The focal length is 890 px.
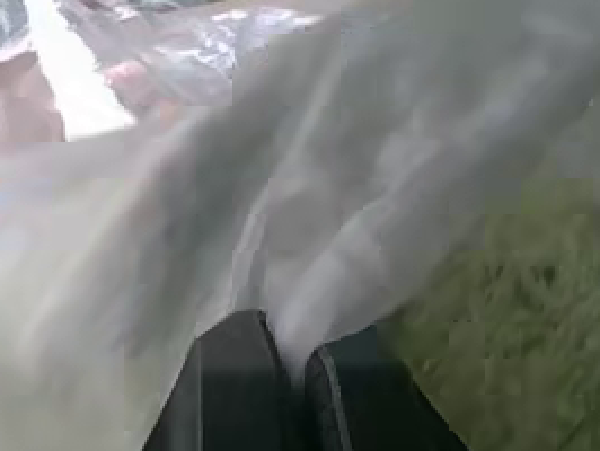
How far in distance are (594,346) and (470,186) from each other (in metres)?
0.02

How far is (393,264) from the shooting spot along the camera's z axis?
3.85 inches

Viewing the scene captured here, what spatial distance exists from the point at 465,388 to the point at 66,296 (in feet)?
0.18

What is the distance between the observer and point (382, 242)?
0.10m

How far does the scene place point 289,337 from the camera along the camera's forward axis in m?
0.09

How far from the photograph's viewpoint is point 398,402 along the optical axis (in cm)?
7.5

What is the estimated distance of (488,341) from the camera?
101mm

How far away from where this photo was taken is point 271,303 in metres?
0.10

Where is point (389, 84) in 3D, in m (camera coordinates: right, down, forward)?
(0.011, -0.018, 0.119)

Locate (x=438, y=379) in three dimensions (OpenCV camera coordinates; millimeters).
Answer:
(15, 17, 98)

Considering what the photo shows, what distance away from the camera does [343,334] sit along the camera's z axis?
0.296 ft

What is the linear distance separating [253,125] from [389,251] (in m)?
0.04

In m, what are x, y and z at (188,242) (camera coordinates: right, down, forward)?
(-0.015, 0.002, 0.117)

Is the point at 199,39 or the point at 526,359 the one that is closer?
the point at 526,359

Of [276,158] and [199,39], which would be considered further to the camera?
[199,39]

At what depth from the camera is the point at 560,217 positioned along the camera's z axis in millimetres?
109

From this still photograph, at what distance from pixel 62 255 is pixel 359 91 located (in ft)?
0.16

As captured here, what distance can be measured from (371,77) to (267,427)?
0.06m

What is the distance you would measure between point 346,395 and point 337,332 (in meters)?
0.01

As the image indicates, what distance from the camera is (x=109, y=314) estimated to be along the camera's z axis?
0.12 metres

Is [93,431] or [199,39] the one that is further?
[199,39]
